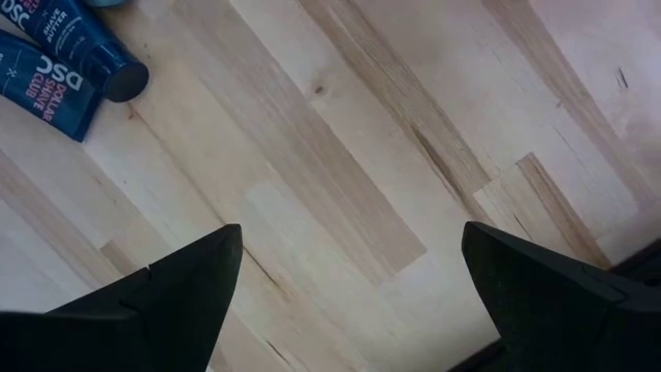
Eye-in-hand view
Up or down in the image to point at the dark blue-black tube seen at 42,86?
up
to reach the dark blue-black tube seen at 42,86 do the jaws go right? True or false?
false
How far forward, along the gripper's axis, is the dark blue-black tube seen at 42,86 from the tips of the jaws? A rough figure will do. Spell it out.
one hundred ten millimetres
